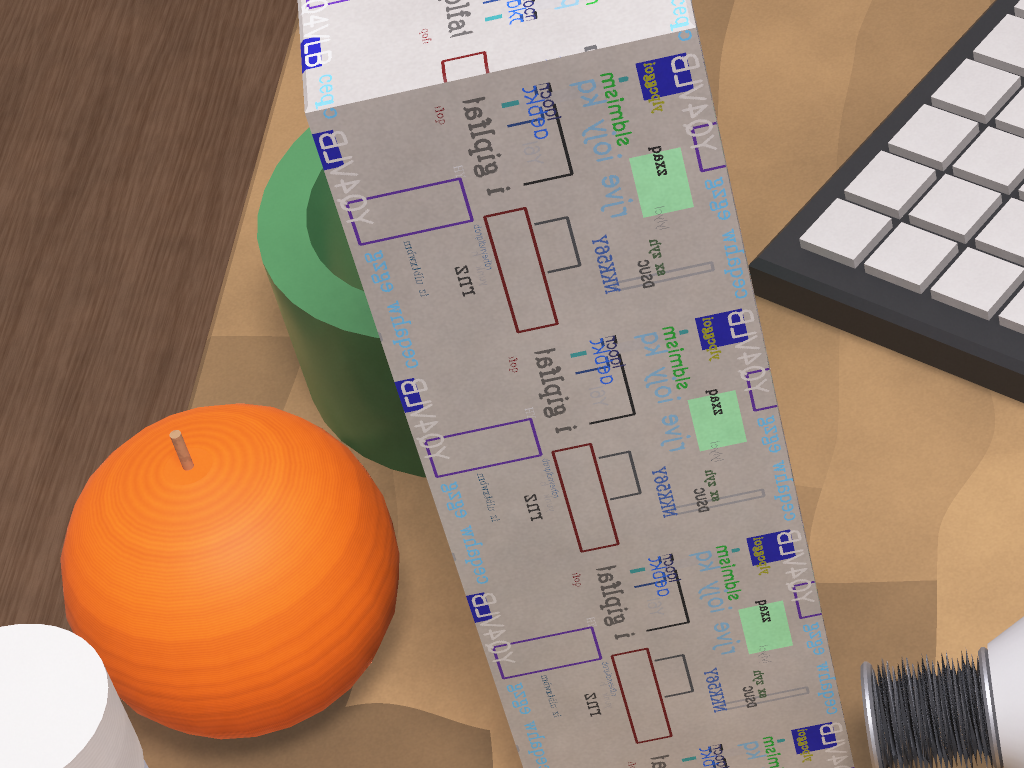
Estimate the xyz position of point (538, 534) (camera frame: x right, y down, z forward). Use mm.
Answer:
(5, 29, 617)

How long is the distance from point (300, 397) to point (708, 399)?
0.22 metres

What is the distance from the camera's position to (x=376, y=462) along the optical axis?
774 millimetres

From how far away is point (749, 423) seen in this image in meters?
0.60

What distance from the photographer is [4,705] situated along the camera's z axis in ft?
1.41

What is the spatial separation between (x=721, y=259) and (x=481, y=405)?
54 millimetres

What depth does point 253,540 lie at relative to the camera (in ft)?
2.22

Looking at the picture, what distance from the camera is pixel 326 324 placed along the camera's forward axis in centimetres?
74.1

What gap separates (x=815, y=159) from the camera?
81.7 cm

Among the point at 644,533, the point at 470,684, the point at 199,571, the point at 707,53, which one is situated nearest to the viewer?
the point at 644,533

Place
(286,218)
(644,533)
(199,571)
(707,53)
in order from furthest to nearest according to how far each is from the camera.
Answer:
(707,53), (286,218), (199,571), (644,533)

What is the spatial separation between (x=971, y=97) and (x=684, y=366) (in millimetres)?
233

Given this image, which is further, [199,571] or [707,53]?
[707,53]

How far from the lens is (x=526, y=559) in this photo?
621 mm

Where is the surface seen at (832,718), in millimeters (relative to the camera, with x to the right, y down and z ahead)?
(66, 69, 664)

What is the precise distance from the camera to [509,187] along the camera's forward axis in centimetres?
55.4

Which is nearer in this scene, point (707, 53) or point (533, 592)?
point (533, 592)

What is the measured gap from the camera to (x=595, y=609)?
63.3 cm

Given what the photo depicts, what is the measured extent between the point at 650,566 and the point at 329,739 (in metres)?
0.12

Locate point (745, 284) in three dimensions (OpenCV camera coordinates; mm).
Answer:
(42, -18, 575)

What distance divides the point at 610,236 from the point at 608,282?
1.1cm

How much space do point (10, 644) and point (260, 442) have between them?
0.26 m

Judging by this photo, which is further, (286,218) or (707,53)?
(707,53)
